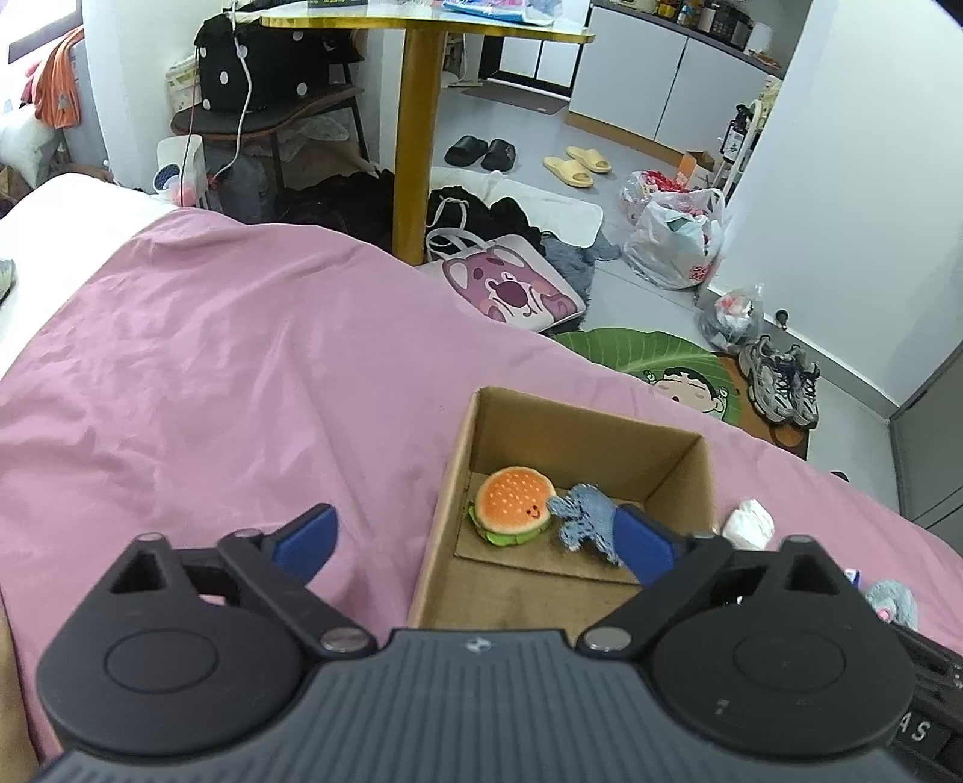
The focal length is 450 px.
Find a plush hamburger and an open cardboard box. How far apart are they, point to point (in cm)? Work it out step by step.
Plush hamburger: pixel (513, 506), depth: about 28.2 cm
Open cardboard box: pixel (682, 467), depth: about 27.8 cm
Offset across the image: about 11.8 cm
Depth offset = 28.2 - 27.8 = 0.4 cm
Straight-line distance = sqrt(offset across the image^2 + depth offset^2) = sqrt(11.8^2 + 0.4^2) = 11.8 cm
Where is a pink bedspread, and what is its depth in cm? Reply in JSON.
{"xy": [240, 391], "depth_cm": 34.4}
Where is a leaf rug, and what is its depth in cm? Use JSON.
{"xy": [668, 367], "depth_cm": 107.0}
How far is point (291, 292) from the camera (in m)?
0.41
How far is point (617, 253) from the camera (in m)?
1.32
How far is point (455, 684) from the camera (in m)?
0.05
